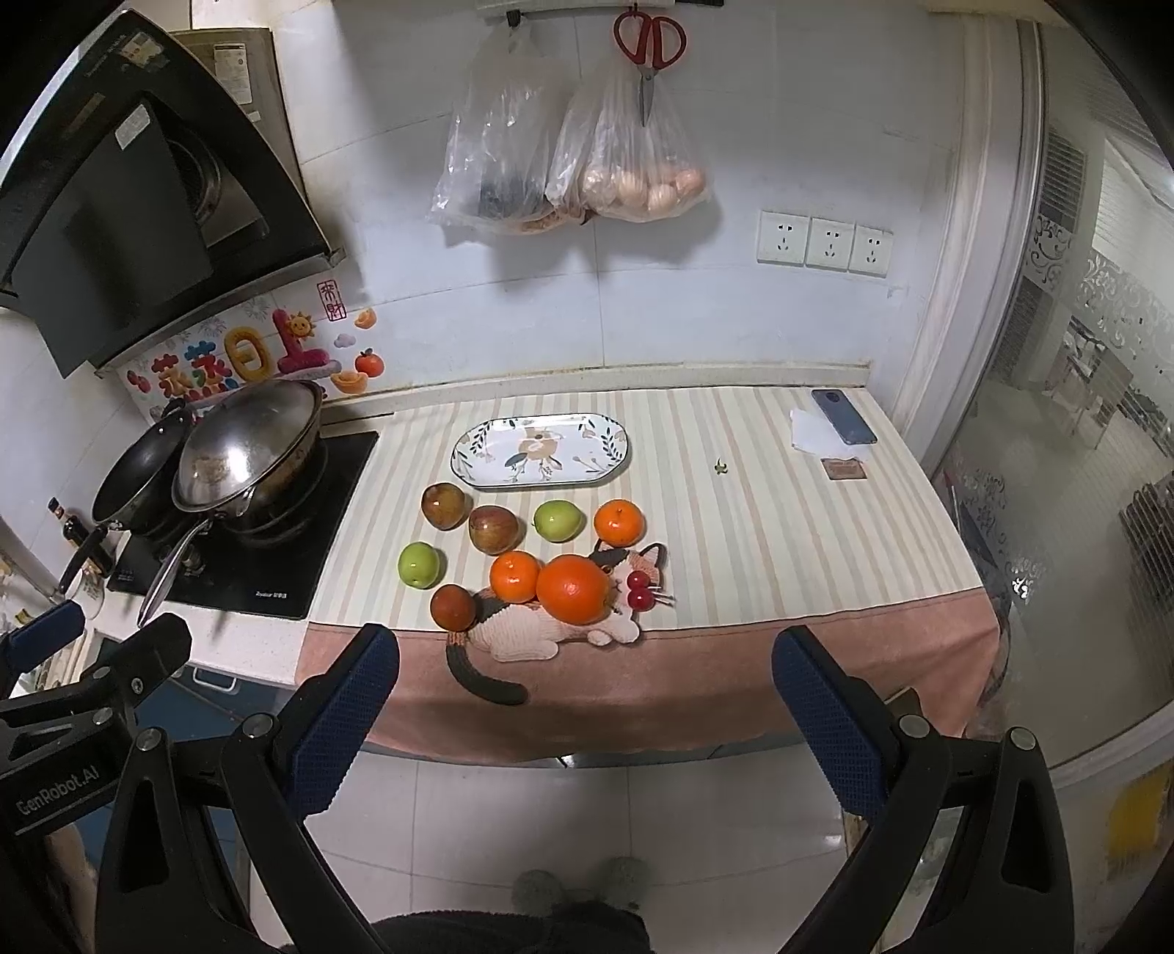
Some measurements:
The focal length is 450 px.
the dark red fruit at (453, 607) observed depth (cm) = 50.6
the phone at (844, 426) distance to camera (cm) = 71.0
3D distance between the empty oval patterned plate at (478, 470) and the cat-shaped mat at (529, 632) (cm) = 29.0
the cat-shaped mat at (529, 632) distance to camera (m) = 0.520
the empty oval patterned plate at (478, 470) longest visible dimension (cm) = 28.8
